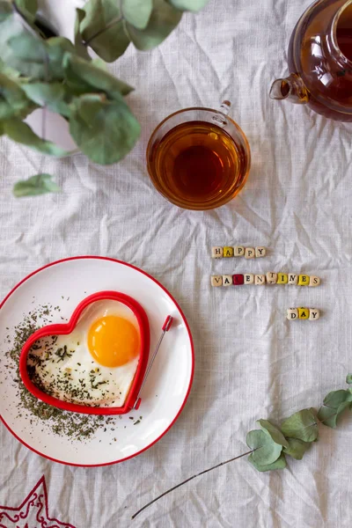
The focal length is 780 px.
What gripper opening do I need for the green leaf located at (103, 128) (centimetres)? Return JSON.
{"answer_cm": 5.0}

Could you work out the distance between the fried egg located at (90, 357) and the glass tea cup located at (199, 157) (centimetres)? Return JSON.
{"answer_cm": 20.6}

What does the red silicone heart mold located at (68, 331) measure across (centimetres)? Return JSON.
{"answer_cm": 12.3}

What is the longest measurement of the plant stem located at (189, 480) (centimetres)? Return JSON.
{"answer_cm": 12.8}

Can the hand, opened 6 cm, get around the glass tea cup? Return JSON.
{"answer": false}

